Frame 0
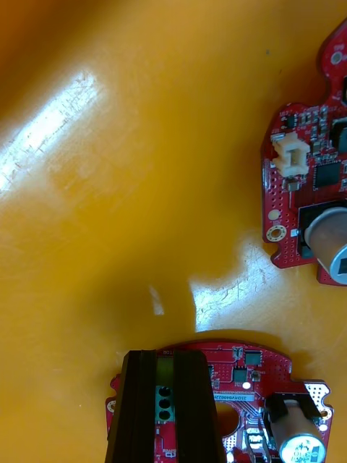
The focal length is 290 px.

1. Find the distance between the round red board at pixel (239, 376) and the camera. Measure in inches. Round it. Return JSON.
{"value_in": 4}
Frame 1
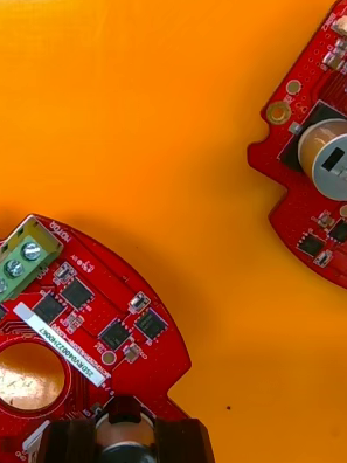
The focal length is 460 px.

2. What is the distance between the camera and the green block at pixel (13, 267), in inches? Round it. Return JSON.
{"value_in": 4}
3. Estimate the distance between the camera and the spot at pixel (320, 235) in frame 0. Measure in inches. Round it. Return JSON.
{"value_in": 3}
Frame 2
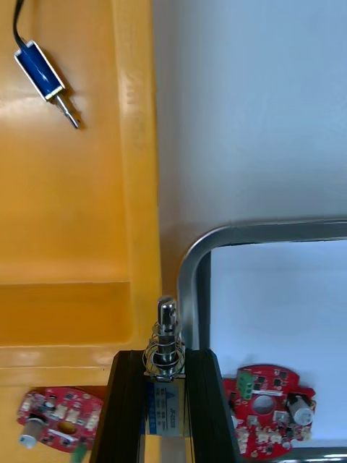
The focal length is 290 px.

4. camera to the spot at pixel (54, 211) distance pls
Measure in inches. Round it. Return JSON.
{"value_in": 8}
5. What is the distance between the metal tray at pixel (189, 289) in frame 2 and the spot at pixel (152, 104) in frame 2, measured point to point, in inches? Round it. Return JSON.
{"value_in": 5}
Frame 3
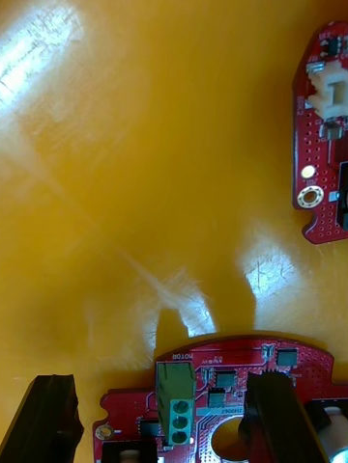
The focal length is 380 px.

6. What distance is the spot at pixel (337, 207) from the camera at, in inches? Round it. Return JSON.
{"value_in": 4}
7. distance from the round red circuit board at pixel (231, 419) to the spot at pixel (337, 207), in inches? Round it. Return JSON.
{"value_in": 3}
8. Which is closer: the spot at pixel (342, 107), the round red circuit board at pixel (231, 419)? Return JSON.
{"value": "spot at pixel (342, 107)"}
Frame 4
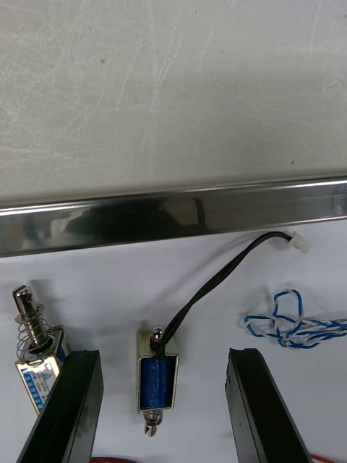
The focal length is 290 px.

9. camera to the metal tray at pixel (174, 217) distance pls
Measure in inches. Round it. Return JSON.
{"value_in": 4}
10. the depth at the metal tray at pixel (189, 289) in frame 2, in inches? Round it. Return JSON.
{"value_in": 8}
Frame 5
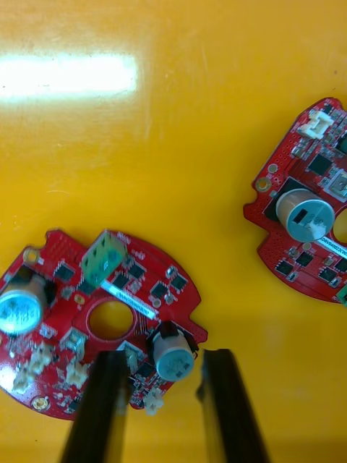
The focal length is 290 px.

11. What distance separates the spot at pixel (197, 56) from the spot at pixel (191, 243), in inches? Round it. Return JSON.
{"value_in": 3}
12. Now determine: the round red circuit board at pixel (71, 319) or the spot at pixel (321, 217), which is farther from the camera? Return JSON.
{"value": "round red circuit board at pixel (71, 319)"}
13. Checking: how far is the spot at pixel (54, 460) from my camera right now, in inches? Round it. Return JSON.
{"value_in": 6}
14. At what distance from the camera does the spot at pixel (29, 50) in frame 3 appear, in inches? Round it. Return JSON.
{"value_in": 3}
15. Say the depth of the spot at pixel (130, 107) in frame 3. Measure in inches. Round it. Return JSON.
{"value_in": 3}
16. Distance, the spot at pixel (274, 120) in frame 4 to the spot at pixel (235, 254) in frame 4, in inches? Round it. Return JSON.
{"value_in": 2}
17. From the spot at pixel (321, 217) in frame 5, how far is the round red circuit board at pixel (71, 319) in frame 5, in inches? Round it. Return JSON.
{"value_in": 4}
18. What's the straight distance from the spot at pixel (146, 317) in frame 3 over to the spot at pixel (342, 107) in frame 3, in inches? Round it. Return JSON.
{"value_in": 3}
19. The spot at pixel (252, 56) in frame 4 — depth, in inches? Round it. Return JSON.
{"value_in": 4}
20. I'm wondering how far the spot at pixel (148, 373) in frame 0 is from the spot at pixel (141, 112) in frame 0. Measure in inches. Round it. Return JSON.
{"value_in": 3}
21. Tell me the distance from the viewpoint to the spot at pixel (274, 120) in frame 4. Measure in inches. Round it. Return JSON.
{"value_in": 4}
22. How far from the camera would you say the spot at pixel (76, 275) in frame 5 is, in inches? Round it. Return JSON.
{"value_in": 5}
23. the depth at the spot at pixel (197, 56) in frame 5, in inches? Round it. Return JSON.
{"value_in": 4}
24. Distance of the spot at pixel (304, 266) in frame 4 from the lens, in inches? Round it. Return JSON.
{"value_in": 5}
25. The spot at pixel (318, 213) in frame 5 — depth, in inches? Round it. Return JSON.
{"value_in": 4}
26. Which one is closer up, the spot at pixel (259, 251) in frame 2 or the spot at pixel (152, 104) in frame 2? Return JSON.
{"value": "spot at pixel (152, 104) in frame 2"}
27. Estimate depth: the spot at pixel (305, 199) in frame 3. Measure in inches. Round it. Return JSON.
{"value_in": 3}
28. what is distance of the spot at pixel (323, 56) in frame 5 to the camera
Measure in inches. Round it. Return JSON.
{"value_in": 4}
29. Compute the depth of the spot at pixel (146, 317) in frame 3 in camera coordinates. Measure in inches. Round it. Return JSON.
{"value_in": 4}
